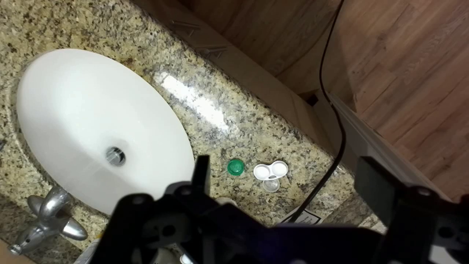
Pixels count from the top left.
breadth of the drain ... 4 cm
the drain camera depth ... 55 cm
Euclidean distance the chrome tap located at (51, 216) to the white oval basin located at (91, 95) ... 27 cm
